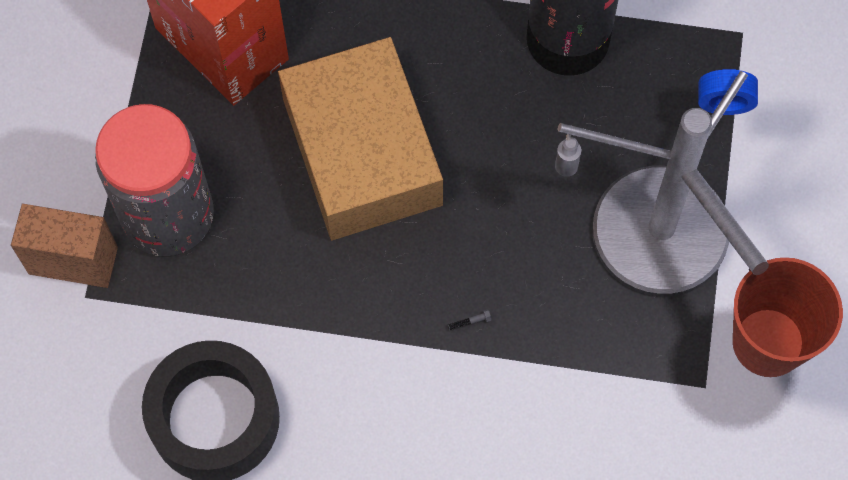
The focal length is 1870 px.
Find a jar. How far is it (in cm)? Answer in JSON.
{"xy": [154, 179], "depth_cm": 149.5}
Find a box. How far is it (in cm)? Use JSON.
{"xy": [361, 138], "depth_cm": 160.6}
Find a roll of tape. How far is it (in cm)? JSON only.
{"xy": [719, 88], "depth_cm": 153.0}
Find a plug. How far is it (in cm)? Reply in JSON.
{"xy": [568, 157], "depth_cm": 147.2}
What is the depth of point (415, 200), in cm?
161.7
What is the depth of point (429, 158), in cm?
159.9
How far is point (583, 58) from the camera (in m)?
1.664
